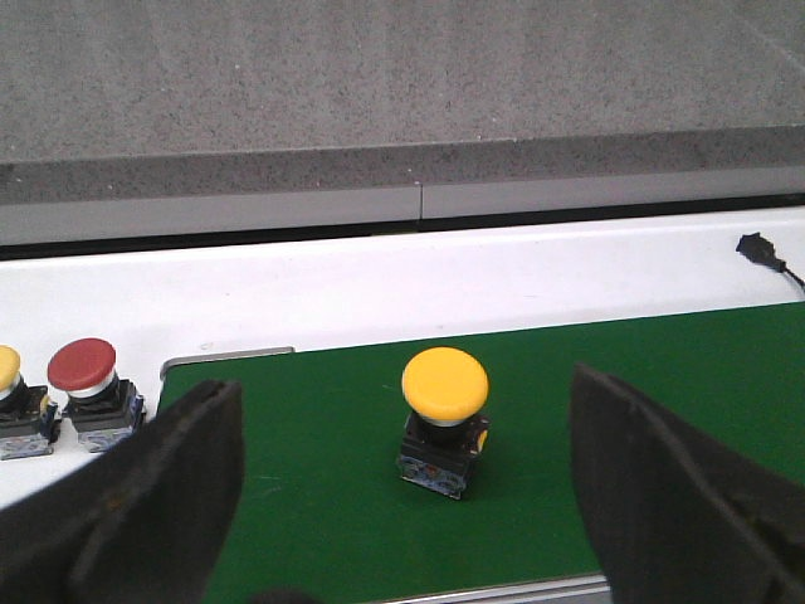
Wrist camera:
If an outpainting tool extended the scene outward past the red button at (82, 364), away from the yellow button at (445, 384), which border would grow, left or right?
left

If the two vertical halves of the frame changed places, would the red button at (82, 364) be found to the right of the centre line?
yes

